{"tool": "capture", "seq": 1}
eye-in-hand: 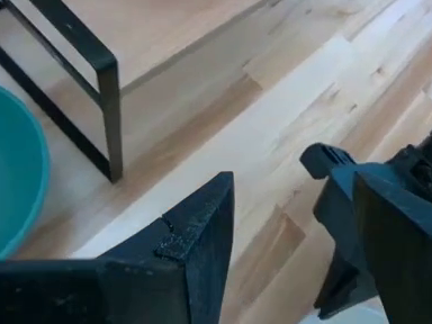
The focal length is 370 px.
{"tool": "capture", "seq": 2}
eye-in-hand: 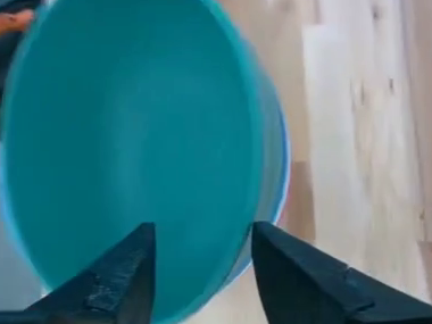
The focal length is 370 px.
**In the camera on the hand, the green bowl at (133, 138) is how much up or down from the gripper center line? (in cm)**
Up: 0.5 centimeters.

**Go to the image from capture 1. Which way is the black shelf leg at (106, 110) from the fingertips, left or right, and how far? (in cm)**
Left: 9.5 centimeters.

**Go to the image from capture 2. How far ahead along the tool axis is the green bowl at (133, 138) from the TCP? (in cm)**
10.2 centimeters.

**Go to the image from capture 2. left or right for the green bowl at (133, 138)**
Left.

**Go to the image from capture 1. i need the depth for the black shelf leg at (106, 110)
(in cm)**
19.8 centimeters.

